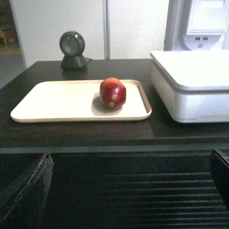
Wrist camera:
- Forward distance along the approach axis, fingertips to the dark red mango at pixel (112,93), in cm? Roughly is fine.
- approximately 30 centimeters
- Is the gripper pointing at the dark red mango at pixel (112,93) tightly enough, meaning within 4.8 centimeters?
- no
